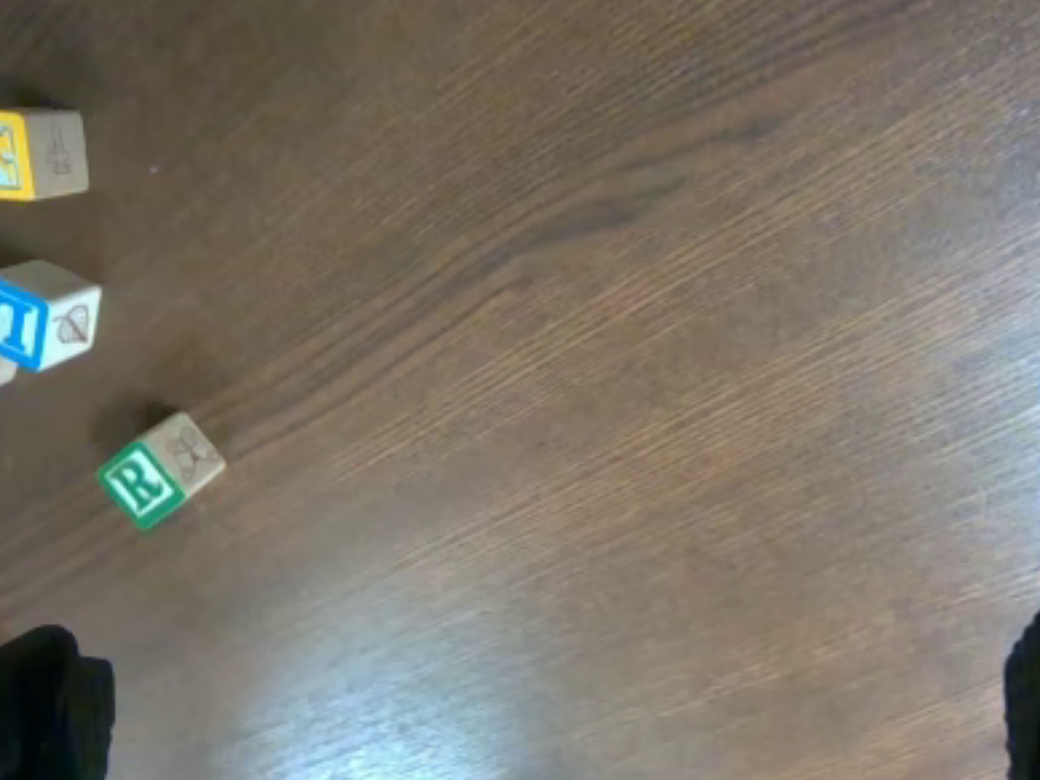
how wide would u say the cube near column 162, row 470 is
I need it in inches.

Approx. 1.6 inches.

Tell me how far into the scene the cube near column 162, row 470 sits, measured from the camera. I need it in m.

Approx. 0.337 metres.

